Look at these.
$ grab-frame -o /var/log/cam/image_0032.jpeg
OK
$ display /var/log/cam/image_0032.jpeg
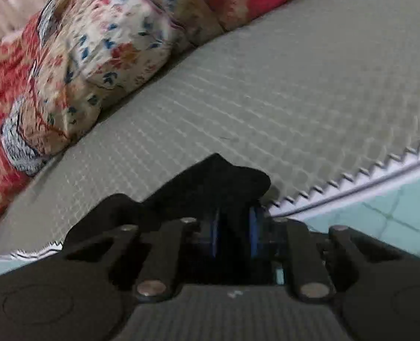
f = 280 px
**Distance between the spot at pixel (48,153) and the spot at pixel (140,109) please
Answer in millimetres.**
201 millimetres

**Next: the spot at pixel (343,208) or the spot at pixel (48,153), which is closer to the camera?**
the spot at pixel (343,208)

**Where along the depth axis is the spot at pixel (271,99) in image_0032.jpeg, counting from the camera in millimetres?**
188 millimetres

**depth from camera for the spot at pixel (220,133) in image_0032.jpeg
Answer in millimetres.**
206 millimetres

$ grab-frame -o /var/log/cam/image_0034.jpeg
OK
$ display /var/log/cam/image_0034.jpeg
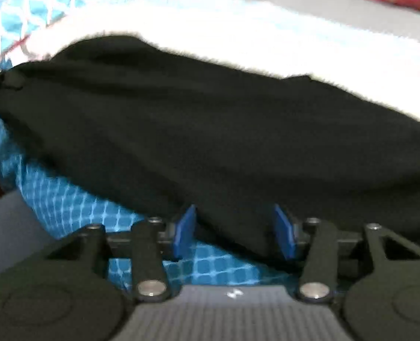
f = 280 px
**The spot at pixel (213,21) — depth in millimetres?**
424 millimetres

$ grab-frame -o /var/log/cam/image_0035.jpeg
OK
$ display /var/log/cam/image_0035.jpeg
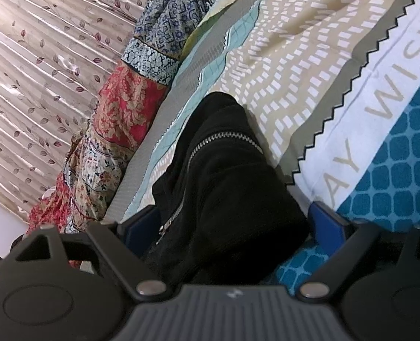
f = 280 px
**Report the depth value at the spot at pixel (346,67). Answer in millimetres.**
137 millimetres

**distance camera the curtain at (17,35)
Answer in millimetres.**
1070 millimetres

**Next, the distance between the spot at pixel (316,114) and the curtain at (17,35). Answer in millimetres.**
1569 millimetres

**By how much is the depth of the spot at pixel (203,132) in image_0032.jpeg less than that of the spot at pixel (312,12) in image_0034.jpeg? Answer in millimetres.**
201 millimetres

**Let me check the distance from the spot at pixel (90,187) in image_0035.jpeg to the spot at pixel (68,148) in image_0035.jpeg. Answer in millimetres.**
716 millimetres

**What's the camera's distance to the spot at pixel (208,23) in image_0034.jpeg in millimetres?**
420 millimetres

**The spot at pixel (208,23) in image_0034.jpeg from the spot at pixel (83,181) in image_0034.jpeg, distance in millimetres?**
363 millimetres

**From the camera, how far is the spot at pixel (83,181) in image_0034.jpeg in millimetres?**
172 millimetres

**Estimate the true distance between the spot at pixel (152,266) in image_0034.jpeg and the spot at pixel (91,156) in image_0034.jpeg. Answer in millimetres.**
126 millimetres

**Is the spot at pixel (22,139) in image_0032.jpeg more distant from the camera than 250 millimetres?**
yes

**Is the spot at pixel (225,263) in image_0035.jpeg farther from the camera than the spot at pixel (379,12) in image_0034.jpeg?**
no

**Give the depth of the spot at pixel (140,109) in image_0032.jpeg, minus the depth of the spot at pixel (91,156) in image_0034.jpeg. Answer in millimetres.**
132 millimetres

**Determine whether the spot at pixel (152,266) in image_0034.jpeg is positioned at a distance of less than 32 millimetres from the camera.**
no

